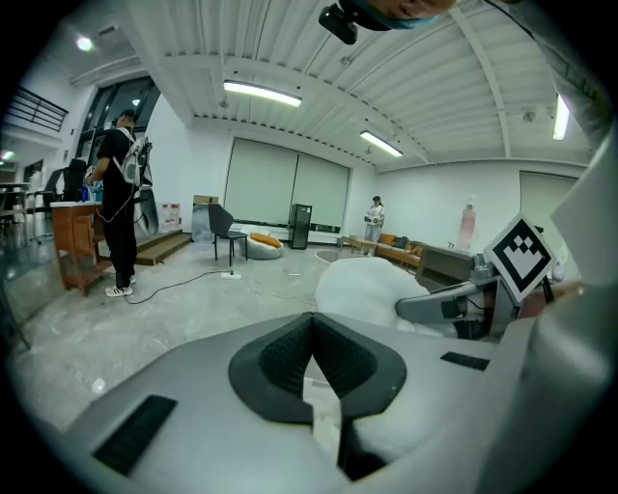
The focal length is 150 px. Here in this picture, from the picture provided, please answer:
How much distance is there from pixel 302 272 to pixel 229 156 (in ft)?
10.772

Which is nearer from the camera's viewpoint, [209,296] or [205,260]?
[209,296]

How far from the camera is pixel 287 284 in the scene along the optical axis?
1658 millimetres

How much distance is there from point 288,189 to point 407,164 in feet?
11.605

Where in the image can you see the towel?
(372, 288)

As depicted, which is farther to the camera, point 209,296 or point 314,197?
point 314,197

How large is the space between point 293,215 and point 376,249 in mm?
2468

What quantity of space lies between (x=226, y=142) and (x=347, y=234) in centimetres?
439.3

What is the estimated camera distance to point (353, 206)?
4.679m

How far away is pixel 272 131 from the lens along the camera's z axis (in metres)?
3.180

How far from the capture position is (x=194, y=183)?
9.238ft

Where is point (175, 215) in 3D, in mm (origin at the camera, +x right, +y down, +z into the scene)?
(-2952, -603, 2521)

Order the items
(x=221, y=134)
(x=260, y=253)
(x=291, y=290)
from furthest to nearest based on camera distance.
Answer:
(x=221, y=134), (x=260, y=253), (x=291, y=290)

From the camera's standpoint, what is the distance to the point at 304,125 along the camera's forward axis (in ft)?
9.611

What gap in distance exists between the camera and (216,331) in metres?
0.777

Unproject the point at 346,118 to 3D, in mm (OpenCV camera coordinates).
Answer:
(739, -2554, 2408)

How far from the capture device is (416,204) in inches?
134.79

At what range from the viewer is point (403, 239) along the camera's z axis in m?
3.688
